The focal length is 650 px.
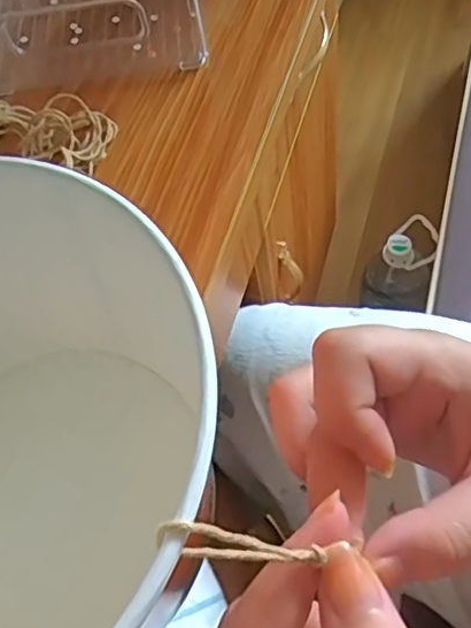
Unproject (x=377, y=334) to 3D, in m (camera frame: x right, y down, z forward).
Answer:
(0.046, 0.006, 0.210)

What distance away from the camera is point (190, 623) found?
1.664ft

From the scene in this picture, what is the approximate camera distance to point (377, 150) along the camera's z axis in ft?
4.320

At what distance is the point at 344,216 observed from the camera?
123.5 cm

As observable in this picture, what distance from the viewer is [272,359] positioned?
0.549 meters

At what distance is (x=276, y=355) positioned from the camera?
1.805 ft

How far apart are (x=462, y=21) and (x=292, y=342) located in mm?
1231

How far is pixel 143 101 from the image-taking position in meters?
0.400

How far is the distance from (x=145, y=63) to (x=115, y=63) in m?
0.020

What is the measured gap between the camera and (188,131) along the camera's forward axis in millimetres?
386

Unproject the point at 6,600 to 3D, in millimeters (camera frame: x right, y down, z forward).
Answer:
(-95, 117, 299)

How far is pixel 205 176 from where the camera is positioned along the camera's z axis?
370mm

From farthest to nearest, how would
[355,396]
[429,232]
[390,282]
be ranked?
[390,282], [429,232], [355,396]

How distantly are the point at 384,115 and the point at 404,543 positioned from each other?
1.223 metres

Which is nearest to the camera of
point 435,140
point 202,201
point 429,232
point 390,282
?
point 202,201

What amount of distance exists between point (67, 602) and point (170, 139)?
244 mm

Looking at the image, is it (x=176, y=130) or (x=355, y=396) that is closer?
(x=355, y=396)

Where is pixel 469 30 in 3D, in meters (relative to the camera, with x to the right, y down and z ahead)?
(0.549, -0.661, 1.419)

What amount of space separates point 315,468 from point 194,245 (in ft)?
0.552

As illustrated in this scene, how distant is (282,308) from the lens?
0.601m

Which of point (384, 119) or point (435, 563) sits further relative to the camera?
point (384, 119)

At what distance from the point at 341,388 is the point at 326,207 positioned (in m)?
0.635

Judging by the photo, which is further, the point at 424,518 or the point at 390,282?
the point at 390,282
